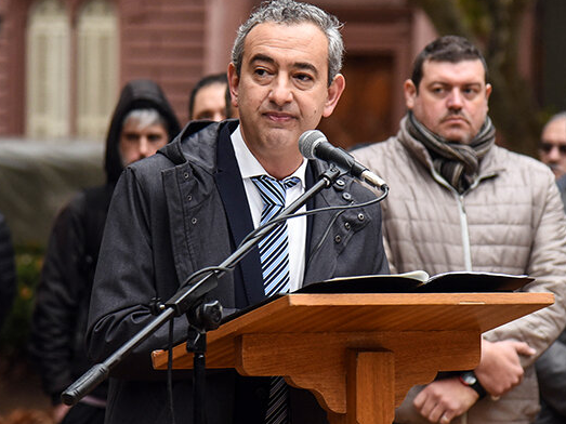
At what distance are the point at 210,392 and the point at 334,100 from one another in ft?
3.47

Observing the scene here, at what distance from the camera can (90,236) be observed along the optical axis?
11925 mm

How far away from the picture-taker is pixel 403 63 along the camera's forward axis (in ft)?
142

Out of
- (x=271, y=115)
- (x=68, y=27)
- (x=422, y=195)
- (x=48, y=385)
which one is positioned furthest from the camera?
(x=68, y=27)

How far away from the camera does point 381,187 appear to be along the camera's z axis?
20.9ft

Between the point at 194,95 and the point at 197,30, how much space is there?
107ft

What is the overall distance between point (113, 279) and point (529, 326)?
3.30 metres

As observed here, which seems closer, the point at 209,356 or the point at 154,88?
the point at 209,356

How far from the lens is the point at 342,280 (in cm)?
563

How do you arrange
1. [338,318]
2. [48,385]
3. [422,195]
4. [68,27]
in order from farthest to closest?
[68,27] → [48,385] → [422,195] → [338,318]

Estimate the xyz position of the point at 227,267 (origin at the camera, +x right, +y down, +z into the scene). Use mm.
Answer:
(-122, 123, 6065)

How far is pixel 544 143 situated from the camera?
1503 centimetres

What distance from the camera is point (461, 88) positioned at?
10.2 m

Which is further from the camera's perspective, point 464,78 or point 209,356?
point 464,78

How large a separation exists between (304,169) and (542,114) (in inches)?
953

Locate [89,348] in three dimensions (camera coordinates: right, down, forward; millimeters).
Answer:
(-481, 340, 6819)

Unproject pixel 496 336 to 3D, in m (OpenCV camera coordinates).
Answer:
(0.76, 0.45, 9.74)

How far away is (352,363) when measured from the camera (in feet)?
20.5

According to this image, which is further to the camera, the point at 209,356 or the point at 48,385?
the point at 48,385

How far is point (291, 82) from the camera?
22.7 feet

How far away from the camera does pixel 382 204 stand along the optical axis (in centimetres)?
1000

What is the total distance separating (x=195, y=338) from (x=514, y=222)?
4.21 meters

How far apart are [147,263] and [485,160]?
362 centimetres
